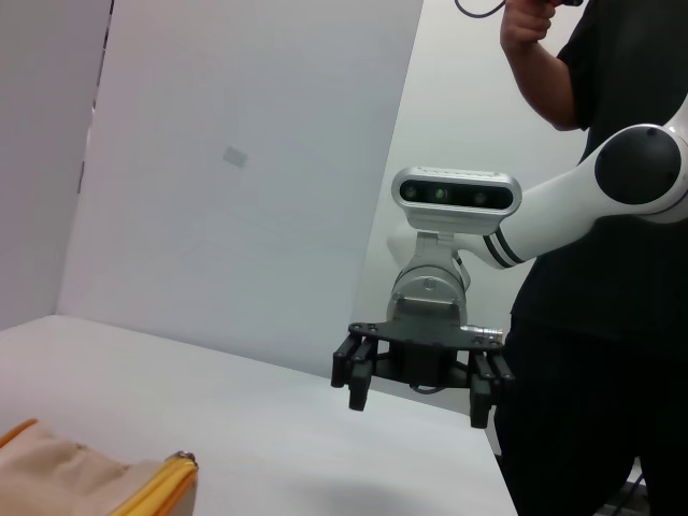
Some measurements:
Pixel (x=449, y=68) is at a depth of 66.7 in.
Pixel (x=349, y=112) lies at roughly 34.6 in from the camera.
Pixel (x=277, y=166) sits 35.2 in from the camera.
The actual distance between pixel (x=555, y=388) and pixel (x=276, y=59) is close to 22.5 in.
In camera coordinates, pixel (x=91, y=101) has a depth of 35.0 in.
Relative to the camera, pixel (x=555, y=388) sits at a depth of 34.1 in.
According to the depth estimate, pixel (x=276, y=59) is 34.5 in from the camera.
